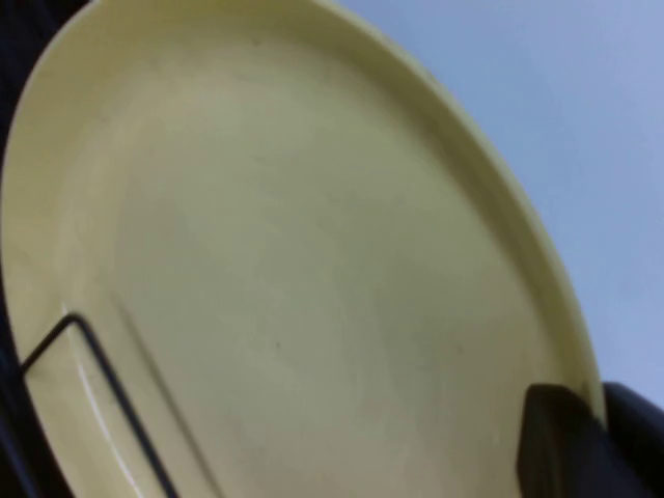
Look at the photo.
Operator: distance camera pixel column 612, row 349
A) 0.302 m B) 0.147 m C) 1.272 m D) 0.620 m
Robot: A
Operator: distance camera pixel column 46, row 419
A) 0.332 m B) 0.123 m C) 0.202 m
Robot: C
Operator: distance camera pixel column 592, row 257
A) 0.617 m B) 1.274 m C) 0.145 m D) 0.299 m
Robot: D
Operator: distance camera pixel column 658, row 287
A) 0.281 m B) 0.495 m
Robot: A
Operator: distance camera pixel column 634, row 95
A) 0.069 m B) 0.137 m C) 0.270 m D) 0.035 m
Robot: C
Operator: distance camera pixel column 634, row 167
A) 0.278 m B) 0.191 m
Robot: A
